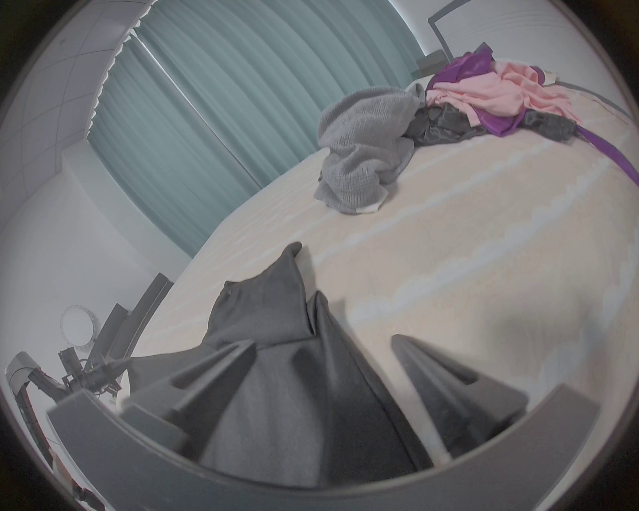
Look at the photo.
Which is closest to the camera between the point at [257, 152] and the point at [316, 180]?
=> point at [316, 180]
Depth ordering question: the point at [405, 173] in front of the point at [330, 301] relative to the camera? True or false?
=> False
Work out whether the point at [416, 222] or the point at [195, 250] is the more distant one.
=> point at [195, 250]
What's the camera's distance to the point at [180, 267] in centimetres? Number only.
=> 197.8
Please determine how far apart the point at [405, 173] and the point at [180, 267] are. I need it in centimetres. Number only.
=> 270.2
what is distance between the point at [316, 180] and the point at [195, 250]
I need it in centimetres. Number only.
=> 243.8
